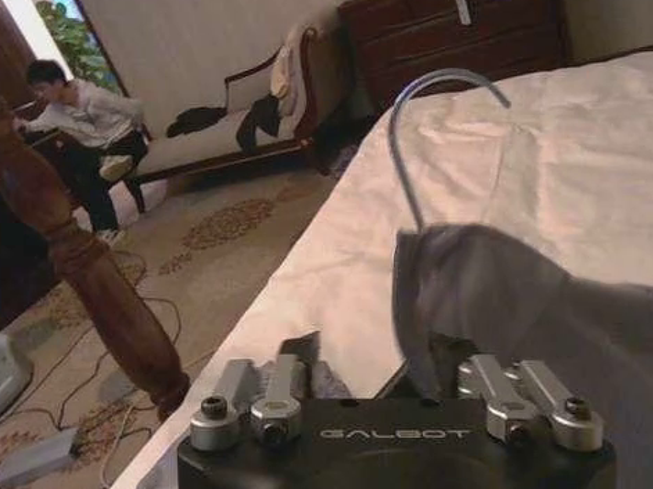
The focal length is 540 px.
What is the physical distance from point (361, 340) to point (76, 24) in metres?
4.514

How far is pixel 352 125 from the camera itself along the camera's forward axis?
3.933m

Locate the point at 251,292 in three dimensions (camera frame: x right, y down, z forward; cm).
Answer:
(-32.4, 21.0, 239.5)

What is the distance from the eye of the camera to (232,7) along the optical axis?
3.771 metres

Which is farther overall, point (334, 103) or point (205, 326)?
point (334, 103)

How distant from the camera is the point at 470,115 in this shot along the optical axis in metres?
1.448

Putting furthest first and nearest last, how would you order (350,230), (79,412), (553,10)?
(553,10)
(79,412)
(350,230)

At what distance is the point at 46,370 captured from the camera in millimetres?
2453

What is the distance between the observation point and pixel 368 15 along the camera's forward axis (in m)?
3.004

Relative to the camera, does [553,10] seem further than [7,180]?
Yes

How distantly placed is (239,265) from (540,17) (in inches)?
78.40

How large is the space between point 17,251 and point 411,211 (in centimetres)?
329.6

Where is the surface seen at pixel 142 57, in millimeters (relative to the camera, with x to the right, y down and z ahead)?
(-1432, -1460, 4230)

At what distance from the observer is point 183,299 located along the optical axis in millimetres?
2586

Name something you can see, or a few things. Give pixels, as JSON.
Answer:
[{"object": "cloth", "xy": [578, 322]}]

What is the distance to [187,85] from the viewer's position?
13.878ft

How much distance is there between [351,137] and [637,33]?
6.062 feet

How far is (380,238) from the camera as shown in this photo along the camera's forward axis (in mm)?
1015
